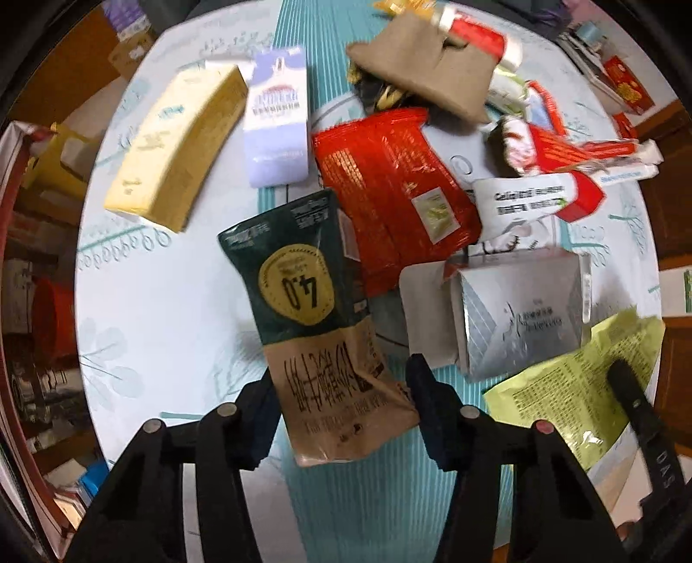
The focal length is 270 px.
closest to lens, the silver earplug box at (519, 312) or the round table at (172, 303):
the silver earplug box
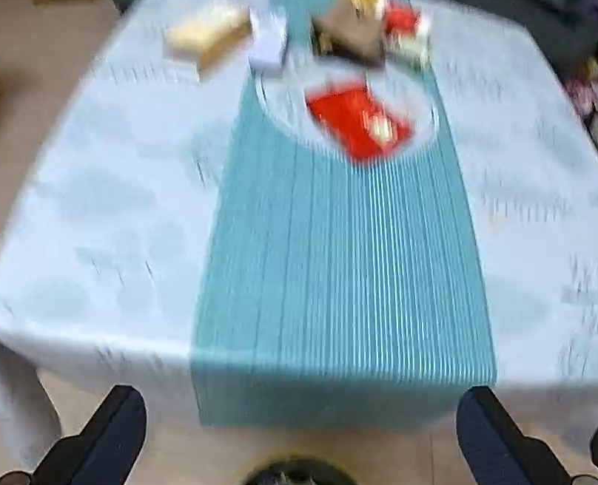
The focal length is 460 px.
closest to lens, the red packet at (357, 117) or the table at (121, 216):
the table
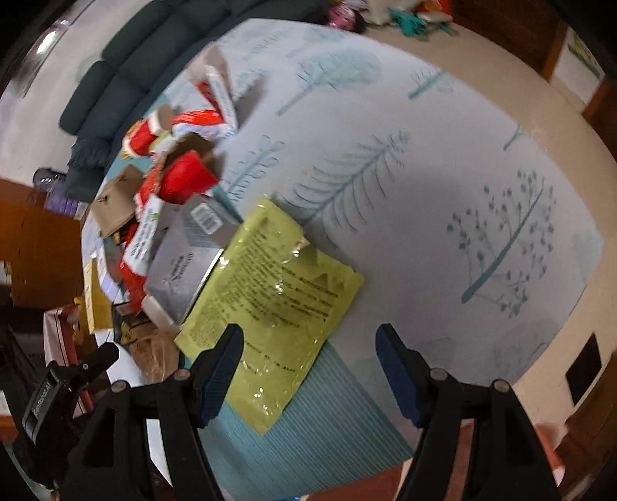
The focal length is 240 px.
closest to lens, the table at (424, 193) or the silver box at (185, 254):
the table
